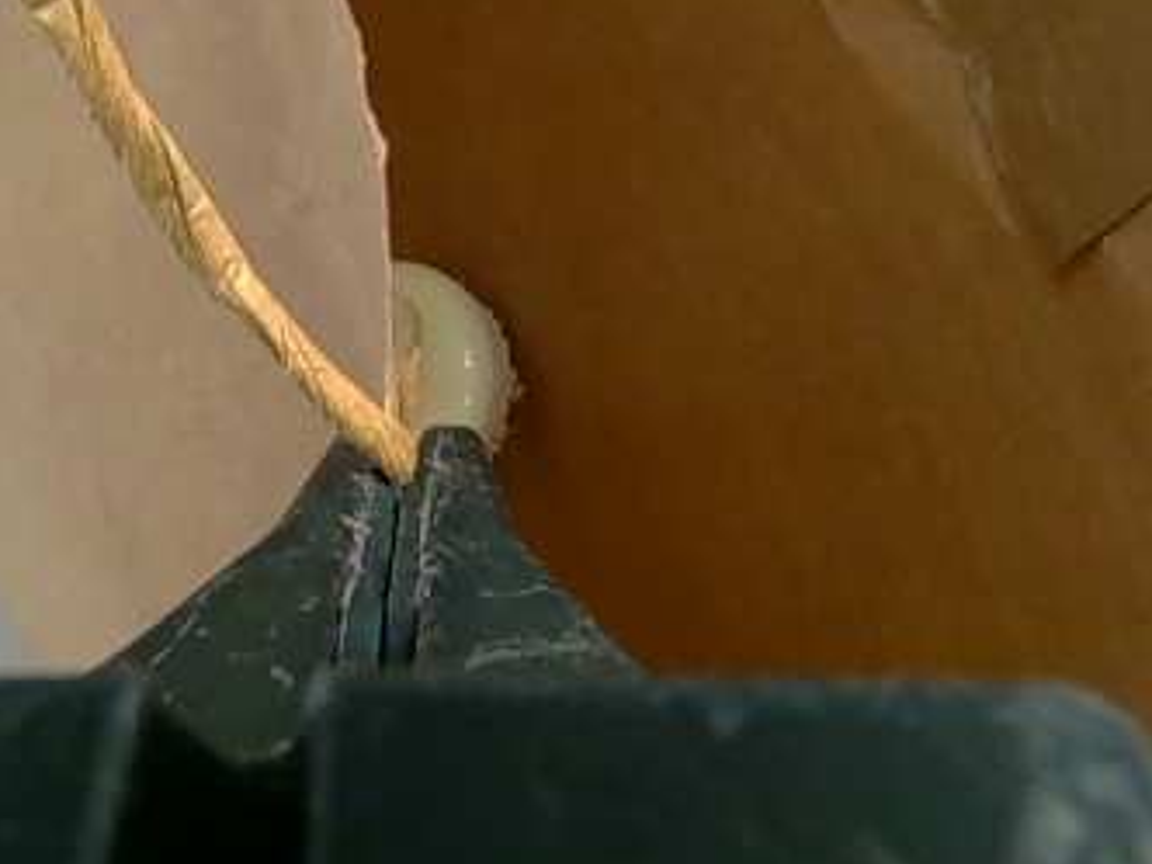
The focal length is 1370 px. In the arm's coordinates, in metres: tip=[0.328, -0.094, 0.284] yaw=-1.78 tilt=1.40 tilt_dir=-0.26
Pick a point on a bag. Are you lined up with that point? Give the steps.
Bag: at (789, 22)
Where the gripper would land, going straight down: (201, 823)
Gap right in the picture ≈ 0.078 m
Gap up in the picture ≈ 0.112 m
Picture right, in the arm's axes = (cos(yaw), sin(yaw)) = (cos(-1.78), sin(-1.78)) = (-0.208, -0.978)
Picture up, in the arm's axes = (-sin(yaw), cos(yaw)) = (0.978, -0.208)
Move = gap right × picture right + gap up × picture up = 0.078 × (-0.208, -0.978) + 0.112 × (0.978, -0.208) = (0.093, -0.100) m
New position = tip + move = (0.328, -0.094) + (0.093, -0.100) = (0.421, -0.194) m
Distance to move = √(0.093² + (-0.100)²) = 0.137 m
Lined up (within 0.02 m)? 0.137 ≥ 0.02, so no
